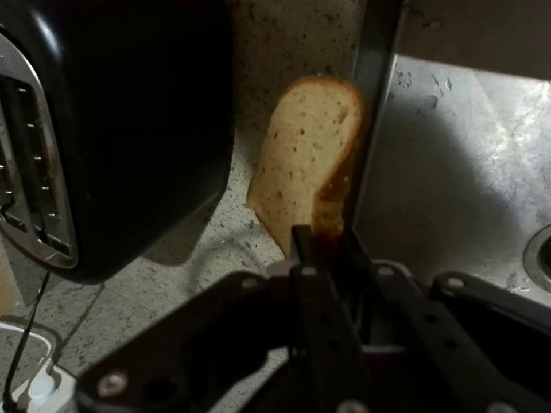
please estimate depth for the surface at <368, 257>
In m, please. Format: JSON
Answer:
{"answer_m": 0.141}
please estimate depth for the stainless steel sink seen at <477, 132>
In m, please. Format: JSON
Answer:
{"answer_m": 0.485}
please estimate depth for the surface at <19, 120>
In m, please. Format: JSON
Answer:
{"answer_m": 0.271}
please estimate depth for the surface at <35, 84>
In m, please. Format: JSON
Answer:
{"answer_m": 0.239}
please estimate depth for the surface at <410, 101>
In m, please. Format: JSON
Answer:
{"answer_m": 0.495}
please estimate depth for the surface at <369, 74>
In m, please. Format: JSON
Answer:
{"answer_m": 0.417}
